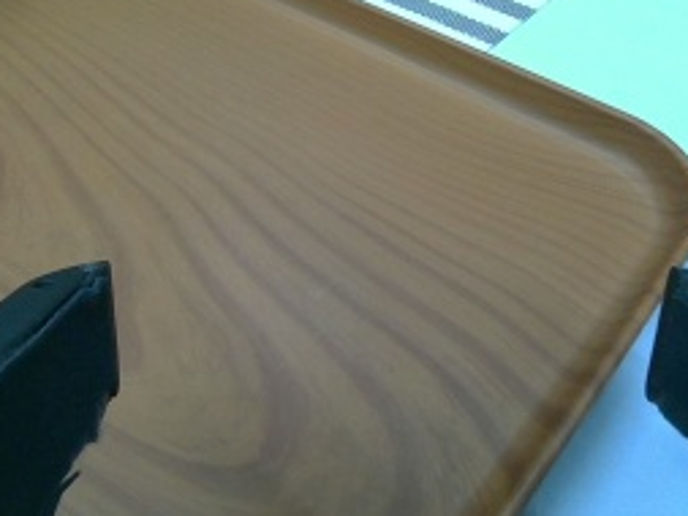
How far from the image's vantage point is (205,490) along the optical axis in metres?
0.126

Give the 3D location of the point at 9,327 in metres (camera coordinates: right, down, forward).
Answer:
(-0.039, 0.008, 0.067)

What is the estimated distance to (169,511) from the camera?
123 millimetres

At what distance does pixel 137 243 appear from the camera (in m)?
0.167

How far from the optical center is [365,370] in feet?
0.466

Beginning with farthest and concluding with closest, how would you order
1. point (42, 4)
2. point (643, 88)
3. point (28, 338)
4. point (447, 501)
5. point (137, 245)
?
point (42, 4) → point (643, 88) → point (137, 245) → point (447, 501) → point (28, 338)

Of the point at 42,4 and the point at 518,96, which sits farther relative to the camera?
the point at 42,4

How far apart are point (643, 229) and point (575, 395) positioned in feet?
0.190

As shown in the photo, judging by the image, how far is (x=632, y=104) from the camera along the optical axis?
0.674ft

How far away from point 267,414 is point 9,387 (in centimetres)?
8.0

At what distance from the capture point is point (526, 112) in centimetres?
19.5

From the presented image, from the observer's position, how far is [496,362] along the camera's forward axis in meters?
0.143

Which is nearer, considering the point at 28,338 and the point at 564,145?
the point at 28,338

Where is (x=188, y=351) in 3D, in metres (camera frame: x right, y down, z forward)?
(-0.038, 0.023, 0.146)

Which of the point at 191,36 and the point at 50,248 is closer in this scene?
the point at 50,248

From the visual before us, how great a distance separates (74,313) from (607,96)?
196mm

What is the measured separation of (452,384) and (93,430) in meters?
0.085

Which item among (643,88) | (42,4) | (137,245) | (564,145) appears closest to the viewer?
(137,245)

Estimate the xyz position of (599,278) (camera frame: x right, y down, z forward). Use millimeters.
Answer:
(66, 5, 156)

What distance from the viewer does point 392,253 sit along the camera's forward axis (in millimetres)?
163

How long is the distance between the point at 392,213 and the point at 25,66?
0.157 meters

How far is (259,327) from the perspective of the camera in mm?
150

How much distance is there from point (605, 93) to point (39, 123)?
19.8cm
